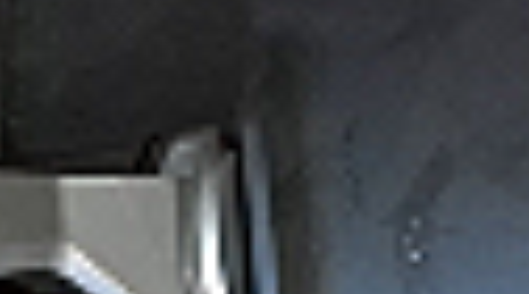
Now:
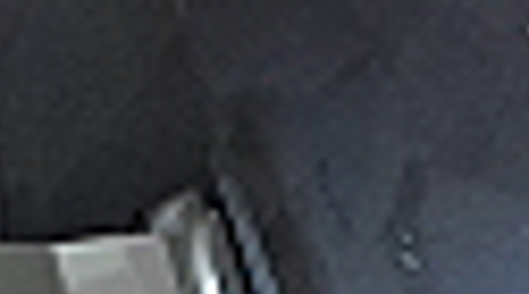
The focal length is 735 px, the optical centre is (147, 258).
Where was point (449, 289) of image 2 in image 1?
[445, 286]
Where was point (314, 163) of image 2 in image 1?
[343, 125]
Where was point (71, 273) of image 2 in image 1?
[72, 211]
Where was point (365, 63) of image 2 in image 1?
[423, 29]
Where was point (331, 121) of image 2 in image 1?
[372, 84]
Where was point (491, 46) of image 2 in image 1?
out of view
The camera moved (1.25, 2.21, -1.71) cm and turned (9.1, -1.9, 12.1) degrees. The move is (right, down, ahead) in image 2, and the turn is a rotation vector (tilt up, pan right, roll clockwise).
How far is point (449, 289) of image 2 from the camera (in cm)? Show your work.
Match in image 1: (445, 286)
Lens distortion: small
Corrected for the turn = (445, 286) rotated by (-9.1, 1.9, -12.1) degrees = (489, 337)
Shift in y = 337 - 289 = 48 px
Pixels from centre = 337 - 258 = 79 px
Depth = (focal length * move down - pixels from centre * move ahead) / shift = (735 * 2.21 - 79 * (-1.71)) / 48 = (1624.35 - (-135.09)) / 48 = 1759.44 / 48 = 36.7 cm
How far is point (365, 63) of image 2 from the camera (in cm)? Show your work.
Match in image 1: (423, 29)
Lens distortion: small
Corrected for the turn = (423, 29) rotated by (-9.1, 1.9, -12.1) degrees = (398, 96)
Shift in x = 398 - 365 = 33 px
Pixels from centre = 398 - 147 = 251 px
Depth = (focal length * move right - pixels from centre * move ahead) / shift = (735 * 1.25 - 251 * (-1.71)) / 33 = (918.75 - (-429.21)) / 33 = 1347.96 / 33 = 40.8 cm
